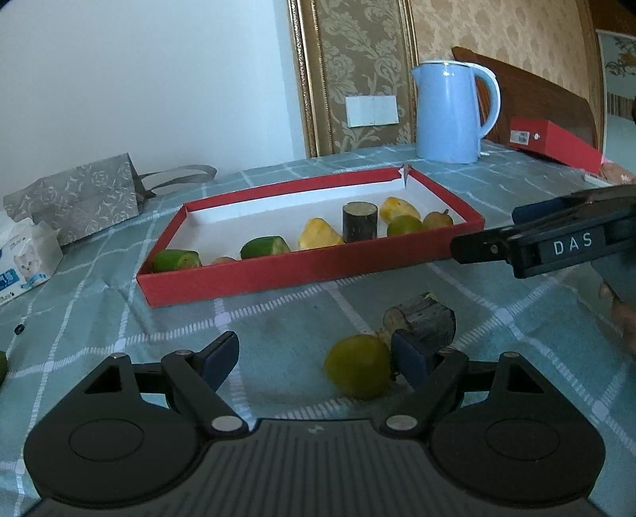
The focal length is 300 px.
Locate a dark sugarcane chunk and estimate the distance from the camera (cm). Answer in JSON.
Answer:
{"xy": [423, 322], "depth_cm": 14.8}

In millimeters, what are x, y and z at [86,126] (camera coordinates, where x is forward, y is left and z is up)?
(552, 609, 369)

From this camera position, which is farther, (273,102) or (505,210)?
(273,102)

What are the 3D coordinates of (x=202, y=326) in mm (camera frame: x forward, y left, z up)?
(214, 86, -47)

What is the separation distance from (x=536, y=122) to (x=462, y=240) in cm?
74.9

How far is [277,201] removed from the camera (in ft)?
1.286

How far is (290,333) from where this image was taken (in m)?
0.200

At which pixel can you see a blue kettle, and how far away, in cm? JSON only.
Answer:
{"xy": [449, 111], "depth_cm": 52.7}

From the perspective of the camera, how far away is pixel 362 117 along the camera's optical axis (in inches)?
30.27

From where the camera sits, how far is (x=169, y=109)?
63.9 centimetres

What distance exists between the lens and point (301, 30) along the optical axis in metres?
0.584

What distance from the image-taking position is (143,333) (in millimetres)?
207

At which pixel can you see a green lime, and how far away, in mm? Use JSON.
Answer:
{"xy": [357, 372], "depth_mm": 138}

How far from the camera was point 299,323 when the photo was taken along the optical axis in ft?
0.685

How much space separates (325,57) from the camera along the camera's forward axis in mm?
650

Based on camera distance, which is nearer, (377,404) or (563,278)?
(377,404)

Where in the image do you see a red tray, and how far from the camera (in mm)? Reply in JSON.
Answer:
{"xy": [258, 274], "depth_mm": 234}

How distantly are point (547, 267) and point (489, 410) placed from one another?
0.286ft

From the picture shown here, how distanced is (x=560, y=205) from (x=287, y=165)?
0.566 meters

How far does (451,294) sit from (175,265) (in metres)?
0.228

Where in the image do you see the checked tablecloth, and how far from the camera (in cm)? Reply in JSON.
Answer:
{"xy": [278, 318], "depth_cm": 21.6}

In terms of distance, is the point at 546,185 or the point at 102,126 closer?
the point at 546,185
